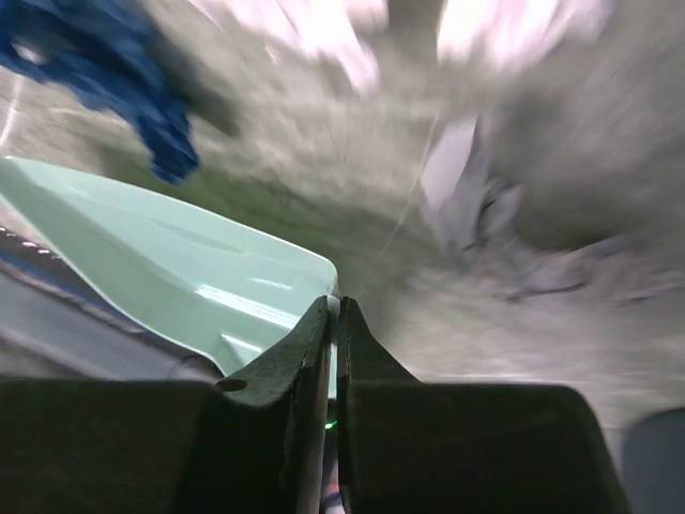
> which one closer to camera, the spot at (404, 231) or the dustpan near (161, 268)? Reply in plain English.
The spot at (404, 231), I think.
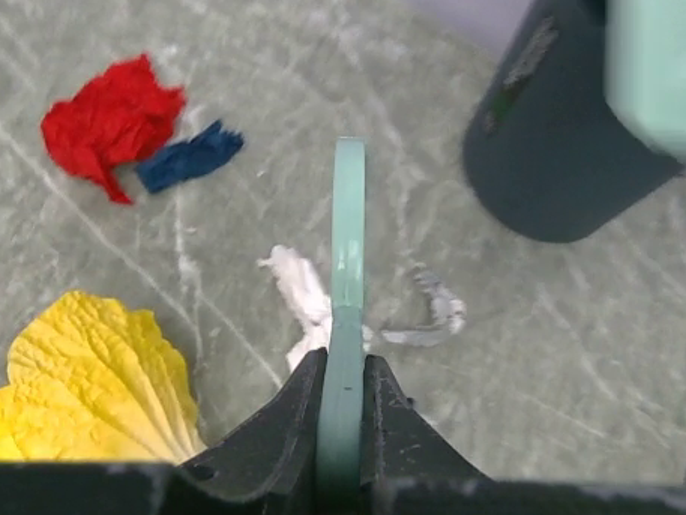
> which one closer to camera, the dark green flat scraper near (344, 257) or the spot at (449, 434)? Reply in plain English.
The dark green flat scraper near (344, 257), I think.
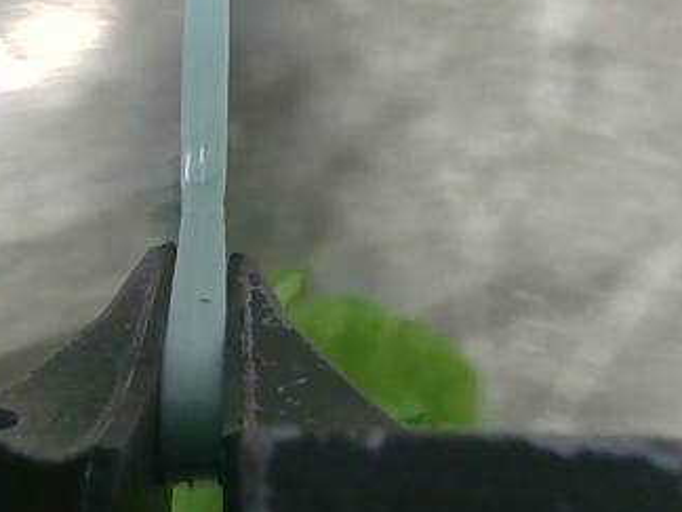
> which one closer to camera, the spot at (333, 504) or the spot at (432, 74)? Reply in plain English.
The spot at (333, 504), I think.
